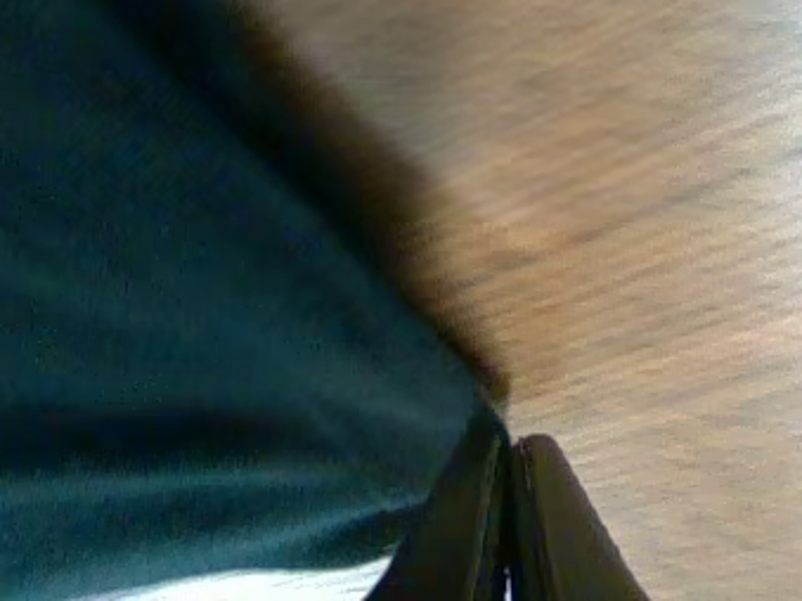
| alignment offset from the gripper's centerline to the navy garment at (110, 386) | 0.053 meters to the left and 0.004 meters up |
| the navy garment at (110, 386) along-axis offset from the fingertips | 0.011 meters |
